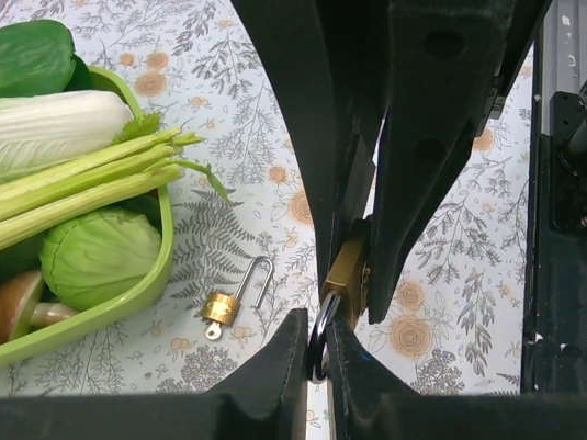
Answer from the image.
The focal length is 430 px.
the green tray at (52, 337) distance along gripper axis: 88 mm
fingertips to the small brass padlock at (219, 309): 276 mm
